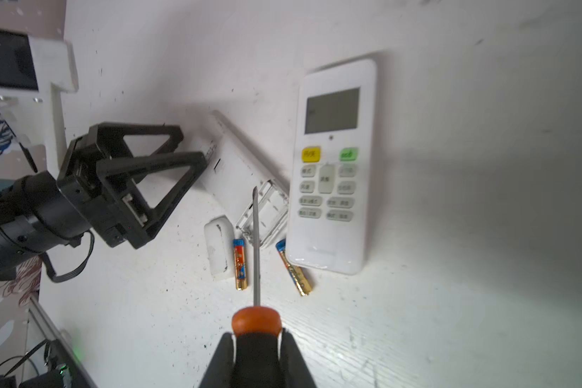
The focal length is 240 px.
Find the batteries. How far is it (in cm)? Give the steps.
Pixel: (239, 264)
Edges: (239, 239), (242, 289)
Size in the image = √((242 − 239)² + (289 − 239)²) = 50 px
True size ≈ 4.2 cm
Depth = focal length × true size / size in the image = 240 × 4.2 / 50 = 20.2 cm
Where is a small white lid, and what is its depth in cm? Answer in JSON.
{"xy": [218, 244], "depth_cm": 22.5}
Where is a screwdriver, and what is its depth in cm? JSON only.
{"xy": [254, 320], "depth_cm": 8.2}
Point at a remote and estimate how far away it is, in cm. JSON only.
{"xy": [234, 172], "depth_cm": 20.7}
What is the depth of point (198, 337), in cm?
25.2
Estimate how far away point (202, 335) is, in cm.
24.8
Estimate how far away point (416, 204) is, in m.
0.145
